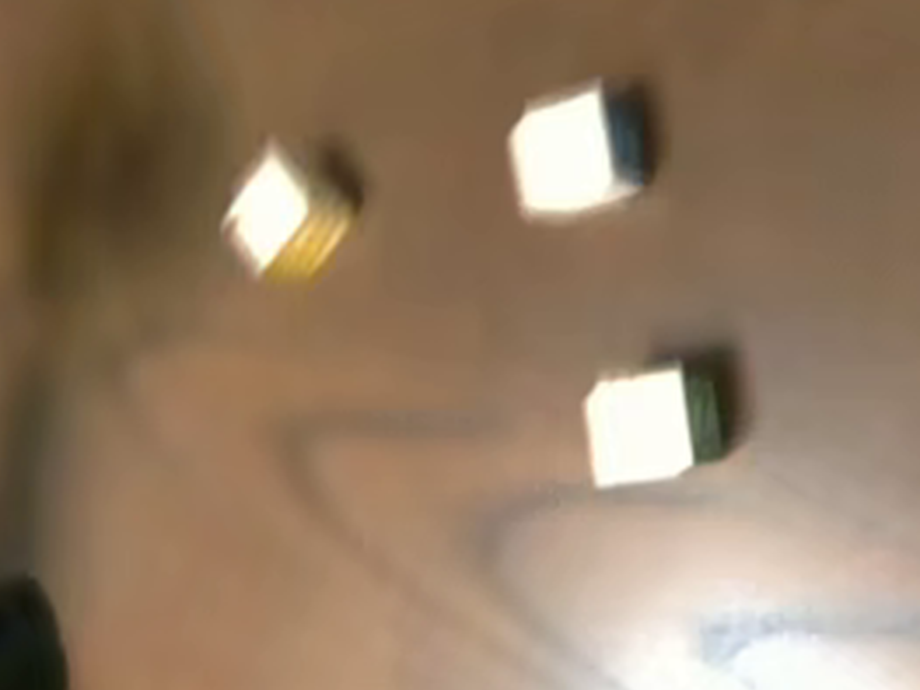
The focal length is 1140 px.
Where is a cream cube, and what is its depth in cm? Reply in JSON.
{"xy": [652, 411], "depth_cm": 35.6}
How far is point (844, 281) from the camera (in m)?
0.361
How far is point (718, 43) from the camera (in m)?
0.390
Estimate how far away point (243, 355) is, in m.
0.474
